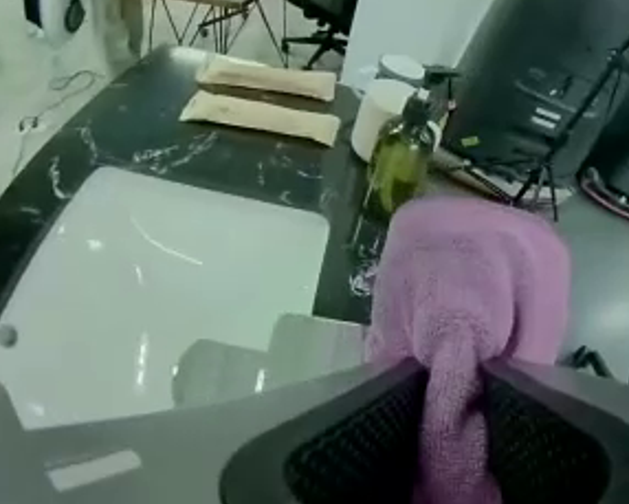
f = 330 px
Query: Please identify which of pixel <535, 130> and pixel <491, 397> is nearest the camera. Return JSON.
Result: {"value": "pixel <491, 397>"}
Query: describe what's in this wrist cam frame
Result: A gripper holds a purple cloth near a dark countertop with a white sink, two long tan packets, a pump bottle and white containers, with chair legs in the background.
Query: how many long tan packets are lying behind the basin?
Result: Two
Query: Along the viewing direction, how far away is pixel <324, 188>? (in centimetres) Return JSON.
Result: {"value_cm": 41.9}
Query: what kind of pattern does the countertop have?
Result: It's dark with white, marble-like veining.
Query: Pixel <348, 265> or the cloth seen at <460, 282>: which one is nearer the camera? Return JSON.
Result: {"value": "cloth seen at <460, 282>"}
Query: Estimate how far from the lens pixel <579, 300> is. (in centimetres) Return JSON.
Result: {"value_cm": 98.1}
